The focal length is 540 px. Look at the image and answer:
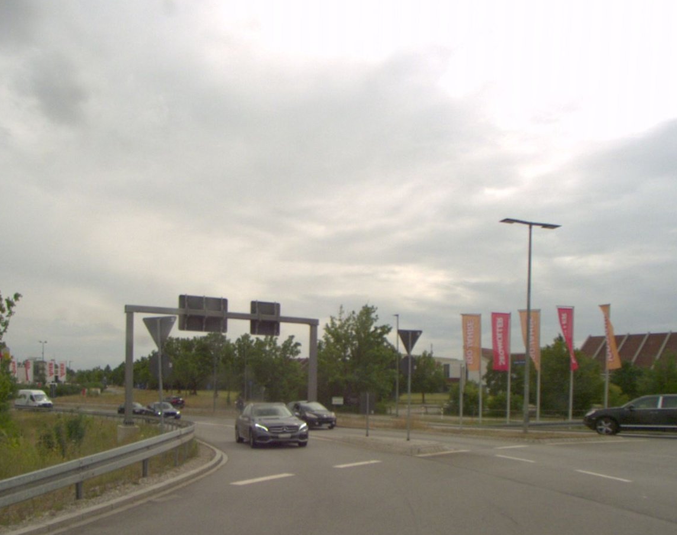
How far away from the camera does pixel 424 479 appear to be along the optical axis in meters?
9.83

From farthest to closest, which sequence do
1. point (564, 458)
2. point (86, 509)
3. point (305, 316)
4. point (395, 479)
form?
point (305, 316)
point (564, 458)
point (395, 479)
point (86, 509)

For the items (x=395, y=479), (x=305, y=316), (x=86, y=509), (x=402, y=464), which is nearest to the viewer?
(x=86, y=509)

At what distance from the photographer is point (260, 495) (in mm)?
8002

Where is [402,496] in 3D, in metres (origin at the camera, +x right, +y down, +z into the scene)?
(1.00, 3.60, 8.18)

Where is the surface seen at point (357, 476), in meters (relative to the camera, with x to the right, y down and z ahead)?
(0.35, 4.06, 10.12)

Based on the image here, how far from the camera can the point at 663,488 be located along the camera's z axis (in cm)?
926

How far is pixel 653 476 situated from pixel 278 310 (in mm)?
25572

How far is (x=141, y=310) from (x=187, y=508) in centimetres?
2422

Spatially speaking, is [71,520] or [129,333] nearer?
[71,520]

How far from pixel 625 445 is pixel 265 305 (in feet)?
71.2

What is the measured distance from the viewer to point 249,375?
2948 inches

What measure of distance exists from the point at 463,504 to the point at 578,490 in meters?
2.63

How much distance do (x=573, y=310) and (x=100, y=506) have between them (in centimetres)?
3508

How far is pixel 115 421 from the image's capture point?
1509 inches

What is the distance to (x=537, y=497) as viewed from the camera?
8230 mm

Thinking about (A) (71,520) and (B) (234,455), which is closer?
(A) (71,520)

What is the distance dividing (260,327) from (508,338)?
57.4 ft

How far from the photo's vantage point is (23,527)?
5.55m

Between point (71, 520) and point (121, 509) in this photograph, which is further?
point (121, 509)

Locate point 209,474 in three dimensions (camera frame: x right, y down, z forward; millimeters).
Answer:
(-2635, 4088, 10043)

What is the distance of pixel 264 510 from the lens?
691 cm

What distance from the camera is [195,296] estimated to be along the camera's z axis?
31.8m
